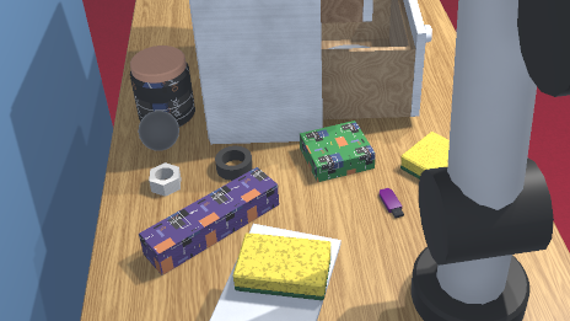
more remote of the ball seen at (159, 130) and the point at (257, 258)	ball seen at (159, 130)
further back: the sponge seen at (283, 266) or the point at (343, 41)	point at (343, 41)
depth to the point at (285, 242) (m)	0.754
